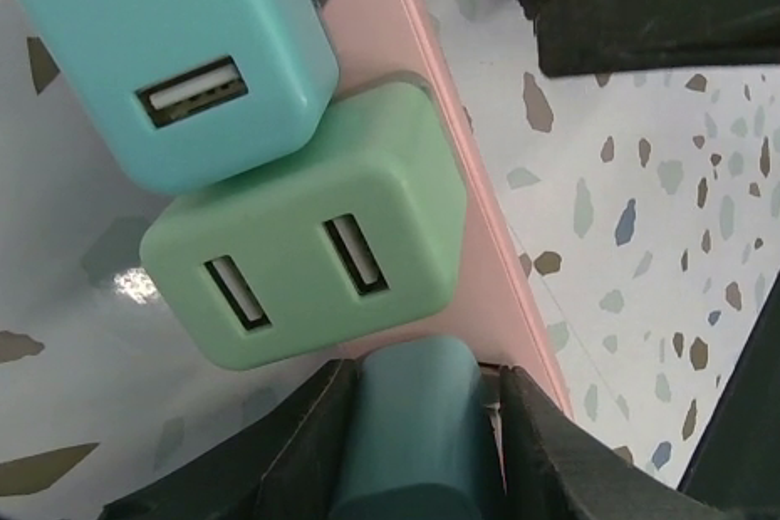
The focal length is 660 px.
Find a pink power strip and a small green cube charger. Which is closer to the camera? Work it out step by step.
Pink power strip: at (376, 17), depth: about 11.2 cm
Small green cube charger: at (327, 245), depth: about 8.5 cm
Depths: 8.5 < 11.2
Answer: small green cube charger
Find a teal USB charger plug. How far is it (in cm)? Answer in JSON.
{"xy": [416, 514], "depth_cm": 10.8}
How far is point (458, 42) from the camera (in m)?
0.187
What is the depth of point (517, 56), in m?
0.204
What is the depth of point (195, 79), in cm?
7.7
